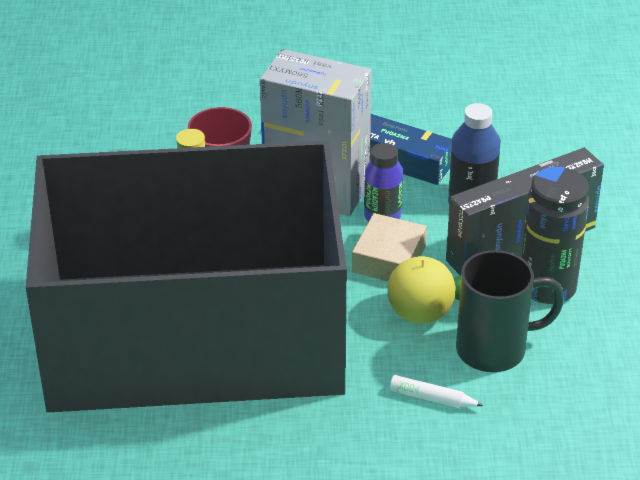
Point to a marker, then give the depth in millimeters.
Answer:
(432, 392), 1612 millimeters

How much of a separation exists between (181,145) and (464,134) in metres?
0.32

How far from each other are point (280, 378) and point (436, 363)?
16.9cm

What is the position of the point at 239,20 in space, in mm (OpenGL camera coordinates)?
(-107, 292, -2147)

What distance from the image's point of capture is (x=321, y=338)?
1576mm

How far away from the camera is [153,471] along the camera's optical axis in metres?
1.55

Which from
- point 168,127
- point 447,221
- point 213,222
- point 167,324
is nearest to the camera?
point 167,324

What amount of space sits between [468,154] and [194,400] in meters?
0.42

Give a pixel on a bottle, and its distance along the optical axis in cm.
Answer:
[474,151], 178.2 cm

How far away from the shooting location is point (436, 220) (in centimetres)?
183.6

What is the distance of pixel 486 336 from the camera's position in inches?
63.86

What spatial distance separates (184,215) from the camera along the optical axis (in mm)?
1712

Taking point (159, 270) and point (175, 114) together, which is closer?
point (159, 270)

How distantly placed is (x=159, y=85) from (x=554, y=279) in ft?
2.00

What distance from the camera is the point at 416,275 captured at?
1670 mm

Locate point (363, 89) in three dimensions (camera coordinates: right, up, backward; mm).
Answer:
(48, 165, -1766)

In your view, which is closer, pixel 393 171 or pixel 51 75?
pixel 393 171

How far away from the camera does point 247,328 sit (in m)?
1.56

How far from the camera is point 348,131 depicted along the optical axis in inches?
69.36
